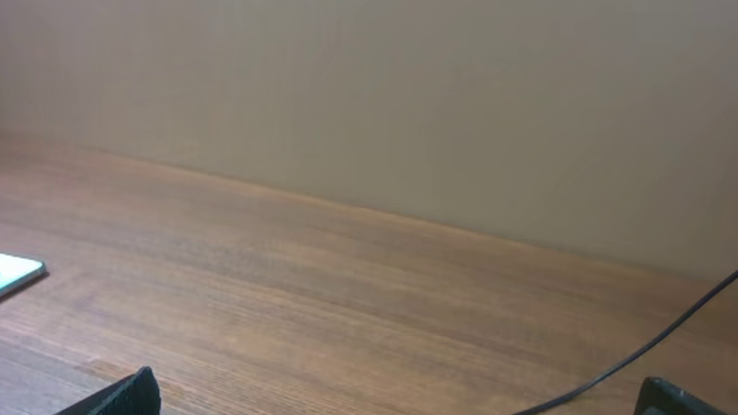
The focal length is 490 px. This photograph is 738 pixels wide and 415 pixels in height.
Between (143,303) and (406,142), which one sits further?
(406,142)

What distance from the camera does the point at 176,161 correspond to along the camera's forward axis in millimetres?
760

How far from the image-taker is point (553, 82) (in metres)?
0.540

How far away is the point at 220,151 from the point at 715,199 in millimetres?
637

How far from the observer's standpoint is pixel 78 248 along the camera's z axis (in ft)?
1.692

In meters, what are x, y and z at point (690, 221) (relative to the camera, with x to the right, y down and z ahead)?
(0.369, 0.016, 0.541)

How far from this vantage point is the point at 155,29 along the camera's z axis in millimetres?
690

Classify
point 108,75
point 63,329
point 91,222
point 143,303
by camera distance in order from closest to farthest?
point 63,329 < point 143,303 < point 91,222 < point 108,75

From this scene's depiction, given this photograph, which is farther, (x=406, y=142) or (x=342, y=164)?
(x=342, y=164)

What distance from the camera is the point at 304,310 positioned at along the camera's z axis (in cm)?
44.3

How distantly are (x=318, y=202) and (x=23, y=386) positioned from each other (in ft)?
1.279

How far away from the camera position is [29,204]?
60.1 cm

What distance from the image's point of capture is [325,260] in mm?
527

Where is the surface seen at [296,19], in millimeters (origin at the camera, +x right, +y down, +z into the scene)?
(-87, -231, 616)

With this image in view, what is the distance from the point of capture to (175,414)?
0.326 meters

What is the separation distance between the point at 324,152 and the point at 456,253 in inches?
9.04

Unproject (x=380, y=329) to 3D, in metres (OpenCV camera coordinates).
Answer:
(0.011, 0.105, 0.424)

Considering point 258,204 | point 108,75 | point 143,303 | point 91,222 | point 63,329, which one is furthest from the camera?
point 108,75

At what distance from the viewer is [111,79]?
2.448 ft

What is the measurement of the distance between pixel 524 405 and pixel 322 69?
455mm

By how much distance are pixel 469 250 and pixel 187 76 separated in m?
0.453

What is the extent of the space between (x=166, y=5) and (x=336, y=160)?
11.95 inches

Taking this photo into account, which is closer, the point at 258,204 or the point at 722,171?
the point at 722,171
